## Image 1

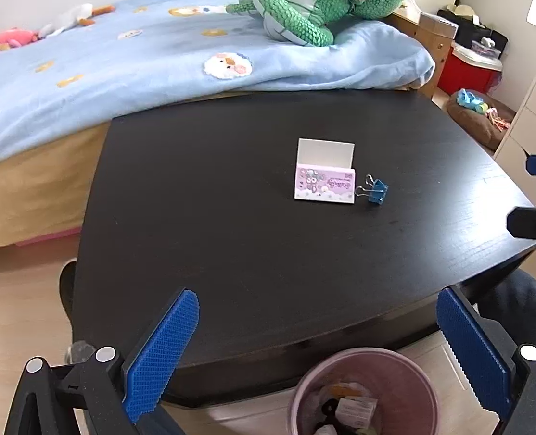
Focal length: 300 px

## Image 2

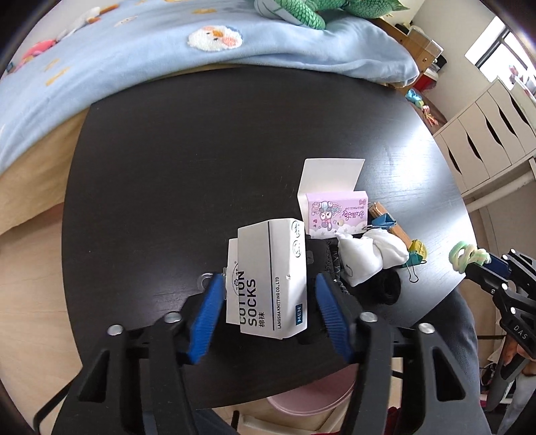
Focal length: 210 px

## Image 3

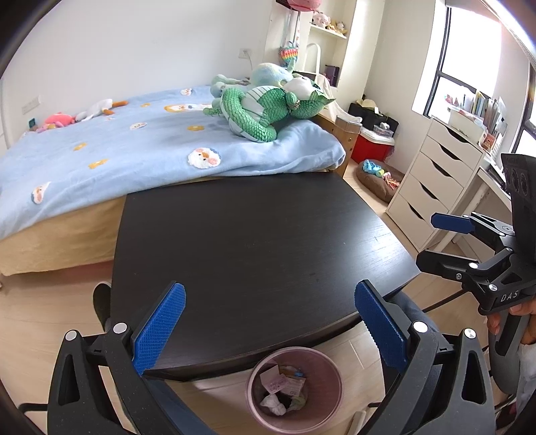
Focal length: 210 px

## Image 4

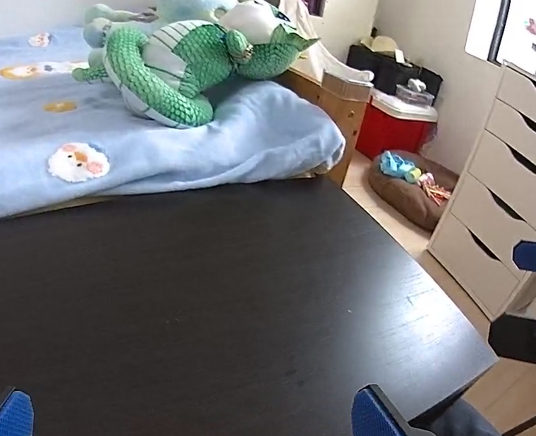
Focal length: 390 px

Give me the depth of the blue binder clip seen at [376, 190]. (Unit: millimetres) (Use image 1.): Roughly 297 millimetres
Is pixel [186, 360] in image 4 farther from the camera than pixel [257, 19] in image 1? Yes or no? No
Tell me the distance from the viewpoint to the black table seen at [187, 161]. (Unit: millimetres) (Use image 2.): Roughly 178 millimetres
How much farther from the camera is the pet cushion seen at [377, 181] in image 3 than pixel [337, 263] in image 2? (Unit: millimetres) 1108 millimetres
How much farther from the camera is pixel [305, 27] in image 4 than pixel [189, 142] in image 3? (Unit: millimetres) 918 millimetres
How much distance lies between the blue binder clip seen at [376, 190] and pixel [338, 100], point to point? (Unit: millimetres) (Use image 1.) Roughly 232 millimetres
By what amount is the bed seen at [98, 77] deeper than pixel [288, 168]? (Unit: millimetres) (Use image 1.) Roughly 90 millimetres
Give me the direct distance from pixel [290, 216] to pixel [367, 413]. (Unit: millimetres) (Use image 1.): Roughly 404 millimetres
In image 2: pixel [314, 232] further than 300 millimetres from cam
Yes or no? No
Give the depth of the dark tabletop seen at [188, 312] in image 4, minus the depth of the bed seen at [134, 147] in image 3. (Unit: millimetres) -159 millimetres
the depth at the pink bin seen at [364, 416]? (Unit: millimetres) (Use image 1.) Roughly 423 millimetres
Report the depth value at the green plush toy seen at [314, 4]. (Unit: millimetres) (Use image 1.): Roughly 482 millimetres
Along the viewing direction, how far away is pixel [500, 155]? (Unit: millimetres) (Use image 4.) Roughly 965 millimetres
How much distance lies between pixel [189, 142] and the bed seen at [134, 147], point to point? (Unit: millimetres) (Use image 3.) Roughly 192 millimetres
